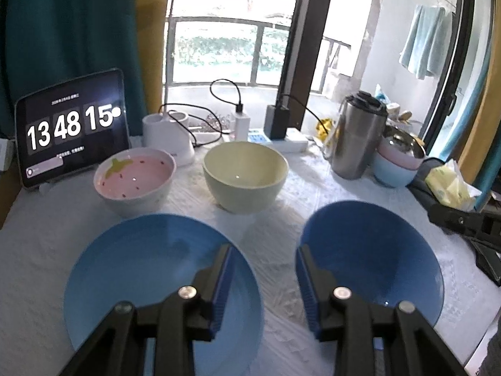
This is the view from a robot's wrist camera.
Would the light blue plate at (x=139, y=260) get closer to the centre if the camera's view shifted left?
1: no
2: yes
2
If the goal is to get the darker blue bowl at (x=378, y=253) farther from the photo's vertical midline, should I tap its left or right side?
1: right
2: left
2
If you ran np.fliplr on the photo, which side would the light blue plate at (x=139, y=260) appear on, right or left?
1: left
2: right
2
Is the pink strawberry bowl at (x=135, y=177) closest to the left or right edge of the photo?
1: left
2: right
1
